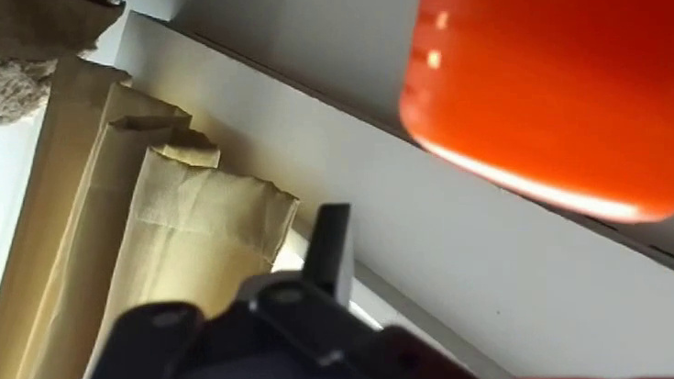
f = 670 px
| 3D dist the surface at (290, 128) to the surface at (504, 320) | 15in. |
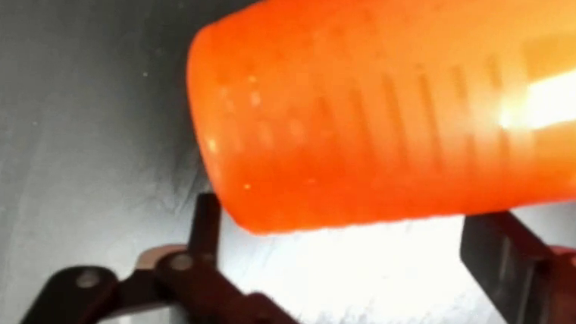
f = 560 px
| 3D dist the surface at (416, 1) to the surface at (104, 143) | 4in. |
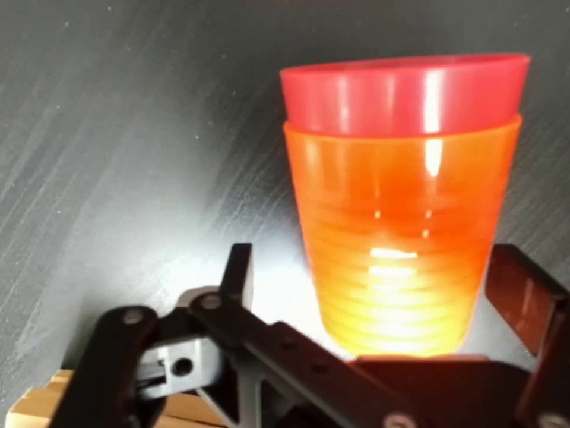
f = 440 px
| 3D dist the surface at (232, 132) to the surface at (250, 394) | 5in. |
